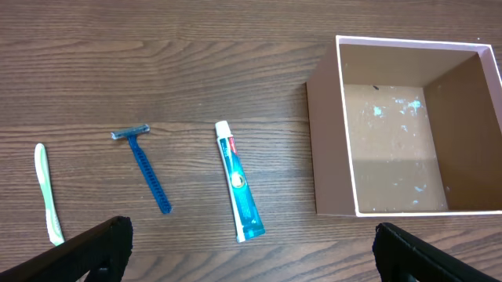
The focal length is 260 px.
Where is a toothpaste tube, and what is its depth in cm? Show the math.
Location: (249, 227)
Edges: (215, 129), (252, 238)
Apparent size = sqrt((252 - 215)**2 + (238 - 129)**2) = 115 px
True size ~ 13.5 cm
Distance = focal length * true size / apparent size = 260 * 13.5 / 115 = 30.5 cm
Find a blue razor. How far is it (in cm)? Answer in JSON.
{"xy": [129, 132], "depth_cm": 30.3}
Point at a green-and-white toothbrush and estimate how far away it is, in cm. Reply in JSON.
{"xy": [56, 234], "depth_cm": 27.5}
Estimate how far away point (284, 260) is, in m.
0.298
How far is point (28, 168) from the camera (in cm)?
29.4
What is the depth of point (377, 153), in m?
0.345
